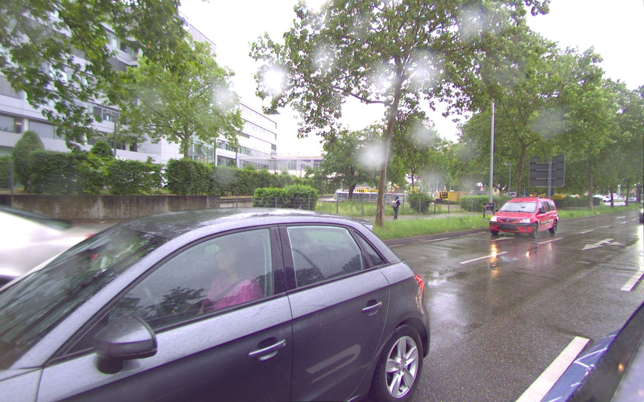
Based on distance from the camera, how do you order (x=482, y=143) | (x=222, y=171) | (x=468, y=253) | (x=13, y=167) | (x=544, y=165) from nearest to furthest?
(x=468, y=253) < (x=13, y=167) < (x=222, y=171) < (x=482, y=143) < (x=544, y=165)

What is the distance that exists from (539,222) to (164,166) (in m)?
17.5

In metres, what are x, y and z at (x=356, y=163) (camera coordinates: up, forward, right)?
(3.15, 32.18, 3.78)

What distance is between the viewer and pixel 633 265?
25.0ft

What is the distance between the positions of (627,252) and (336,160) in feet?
81.6

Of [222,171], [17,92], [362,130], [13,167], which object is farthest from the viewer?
[362,130]

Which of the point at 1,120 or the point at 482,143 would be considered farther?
the point at 1,120

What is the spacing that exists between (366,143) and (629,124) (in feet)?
108

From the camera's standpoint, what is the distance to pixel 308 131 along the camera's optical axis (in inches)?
568

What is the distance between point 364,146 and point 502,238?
71.1 ft

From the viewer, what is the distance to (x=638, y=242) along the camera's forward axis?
11.7 meters

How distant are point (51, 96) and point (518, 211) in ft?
52.6

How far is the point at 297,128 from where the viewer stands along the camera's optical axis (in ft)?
45.8

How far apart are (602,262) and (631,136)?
1469 inches

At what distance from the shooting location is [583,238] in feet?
41.8

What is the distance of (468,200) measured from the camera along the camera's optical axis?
3786cm

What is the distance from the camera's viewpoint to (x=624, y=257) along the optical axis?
28.5 feet

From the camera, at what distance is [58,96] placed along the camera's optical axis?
735cm

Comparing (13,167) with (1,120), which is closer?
(13,167)

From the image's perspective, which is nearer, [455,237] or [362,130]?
[455,237]

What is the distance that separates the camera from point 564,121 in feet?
65.7

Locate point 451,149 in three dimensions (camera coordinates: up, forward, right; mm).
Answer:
(3874, 28223, 11319)

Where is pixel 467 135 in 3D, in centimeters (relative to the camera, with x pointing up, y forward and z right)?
(453, 2518, 1131)
